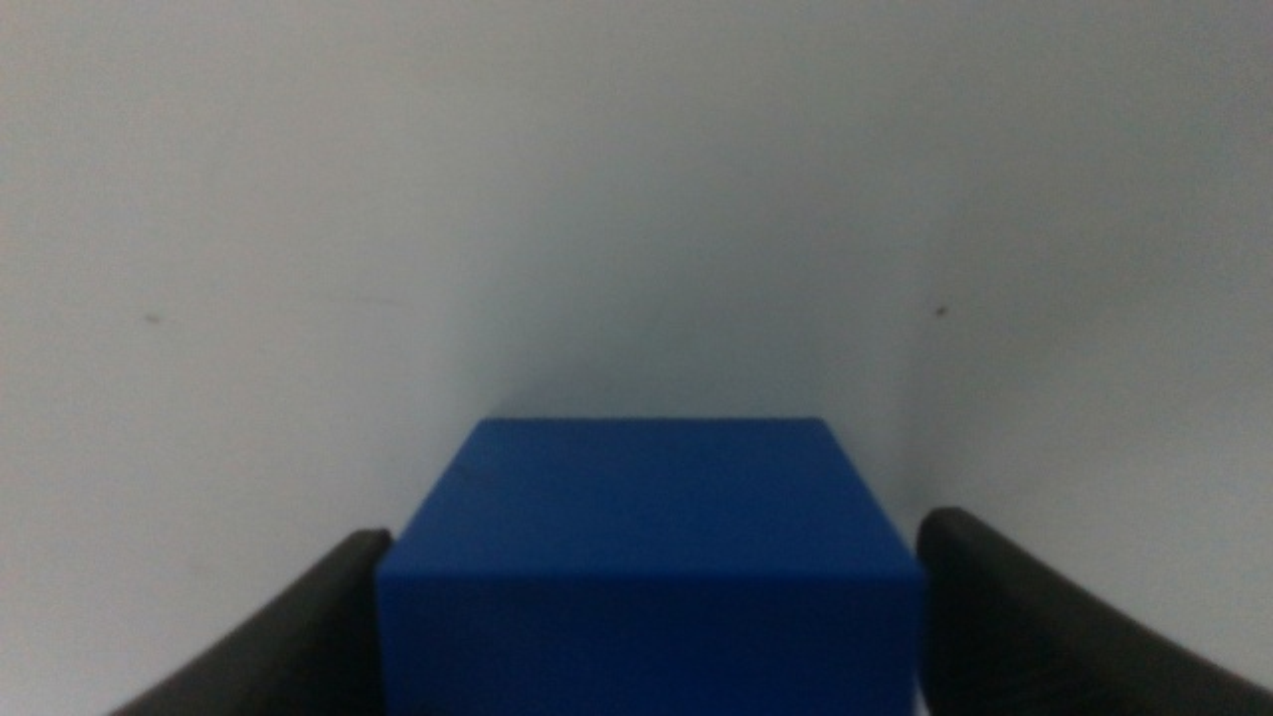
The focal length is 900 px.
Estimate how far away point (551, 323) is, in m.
0.134
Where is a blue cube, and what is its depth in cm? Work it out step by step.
Pixel: (643, 567)
Edge pixels: (378, 567), (917, 567)
Size in pixels = 917 − 378 = 539 px
Physical size ≈ 5.5 cm
Distance from the camera = focal length × physical size / size in pixels = 900 × 5.5 / 539 = 9.2 cm
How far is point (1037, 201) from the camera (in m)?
0.133
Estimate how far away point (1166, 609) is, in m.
0.142
